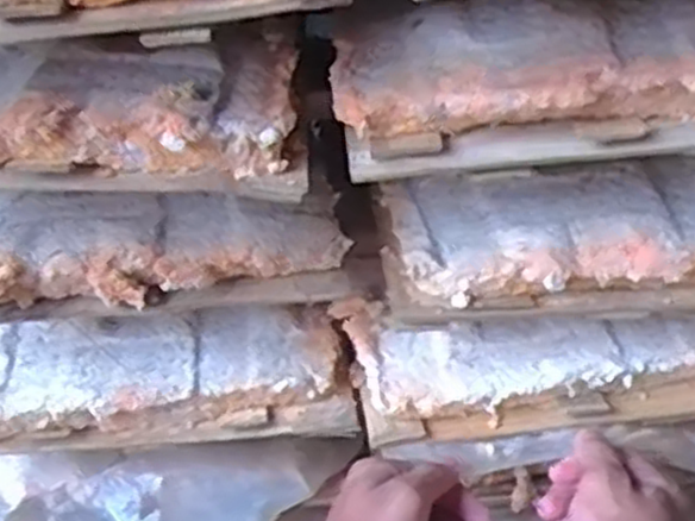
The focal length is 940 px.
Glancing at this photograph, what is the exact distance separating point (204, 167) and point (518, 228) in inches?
6.38

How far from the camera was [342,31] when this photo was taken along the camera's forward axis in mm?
463

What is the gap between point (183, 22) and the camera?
362 millimetres

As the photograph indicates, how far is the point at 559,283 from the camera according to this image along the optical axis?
17.98 inches

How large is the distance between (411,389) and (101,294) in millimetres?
172

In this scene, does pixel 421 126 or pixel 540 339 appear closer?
pixel 421 126

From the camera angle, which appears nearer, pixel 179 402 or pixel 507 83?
pixel 507 83

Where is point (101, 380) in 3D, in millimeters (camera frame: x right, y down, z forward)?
(-134, 65, 509)

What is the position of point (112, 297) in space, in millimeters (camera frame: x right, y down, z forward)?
(-119, 19, 471)

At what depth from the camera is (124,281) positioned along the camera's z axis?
468 mm

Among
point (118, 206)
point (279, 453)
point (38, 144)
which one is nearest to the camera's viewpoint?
point (38, 144)

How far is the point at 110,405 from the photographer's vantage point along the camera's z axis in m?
0.49

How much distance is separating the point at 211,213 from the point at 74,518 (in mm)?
223

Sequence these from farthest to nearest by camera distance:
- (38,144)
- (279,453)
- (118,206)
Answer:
(279,453), (118,206), (38,144)

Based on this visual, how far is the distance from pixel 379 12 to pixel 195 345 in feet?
0.68

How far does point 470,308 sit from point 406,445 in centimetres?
8.9

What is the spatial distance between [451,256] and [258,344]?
128 mm

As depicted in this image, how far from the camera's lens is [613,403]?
0.52 metres

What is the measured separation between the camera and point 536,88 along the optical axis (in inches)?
16.05

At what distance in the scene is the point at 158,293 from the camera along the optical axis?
1.565ft

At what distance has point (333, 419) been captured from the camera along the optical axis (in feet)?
1.71

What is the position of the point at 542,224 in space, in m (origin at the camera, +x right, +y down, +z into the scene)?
(0.097, -0.018, 0.471)
